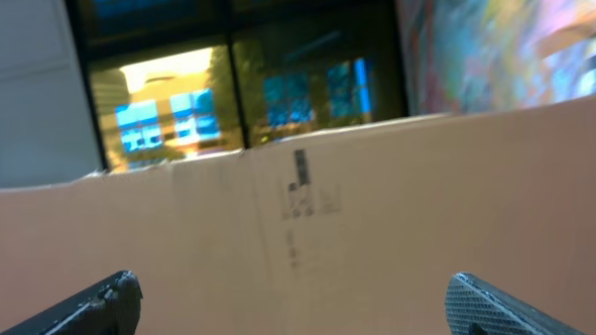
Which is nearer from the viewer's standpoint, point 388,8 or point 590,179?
point 590,179

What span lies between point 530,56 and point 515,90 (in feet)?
0.483

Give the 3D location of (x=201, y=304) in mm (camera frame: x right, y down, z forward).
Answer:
(-197, 279, 659)

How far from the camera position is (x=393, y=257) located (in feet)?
2.026

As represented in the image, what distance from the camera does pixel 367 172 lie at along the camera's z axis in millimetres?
587

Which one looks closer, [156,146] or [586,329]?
[586,329]

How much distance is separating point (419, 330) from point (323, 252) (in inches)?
9.91

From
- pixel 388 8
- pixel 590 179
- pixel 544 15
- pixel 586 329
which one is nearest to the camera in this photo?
pixel 590 179

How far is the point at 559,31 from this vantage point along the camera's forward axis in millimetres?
968

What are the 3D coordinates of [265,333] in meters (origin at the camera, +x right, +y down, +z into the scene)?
(-0.066, 0.341, 0.666)

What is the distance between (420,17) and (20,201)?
7.693 feet

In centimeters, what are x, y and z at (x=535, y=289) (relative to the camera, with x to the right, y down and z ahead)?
(44.6, 22.8, 61.4)

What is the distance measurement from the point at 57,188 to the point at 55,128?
2820mm

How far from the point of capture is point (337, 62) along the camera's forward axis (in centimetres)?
298.3

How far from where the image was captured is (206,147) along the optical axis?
310.3cm

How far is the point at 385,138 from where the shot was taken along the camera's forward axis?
57.5cm

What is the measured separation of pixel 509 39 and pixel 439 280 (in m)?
1.061

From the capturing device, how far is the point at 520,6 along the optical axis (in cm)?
113.6

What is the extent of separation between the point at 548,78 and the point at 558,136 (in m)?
0.638

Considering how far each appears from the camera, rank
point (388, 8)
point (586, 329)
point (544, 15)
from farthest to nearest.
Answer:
1. point (388, 8)
2. point (544, 15)
3. point (586, 329)

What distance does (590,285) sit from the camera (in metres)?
0.608

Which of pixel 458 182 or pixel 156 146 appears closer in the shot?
pixel 458 182

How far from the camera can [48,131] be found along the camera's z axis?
9.360 ft
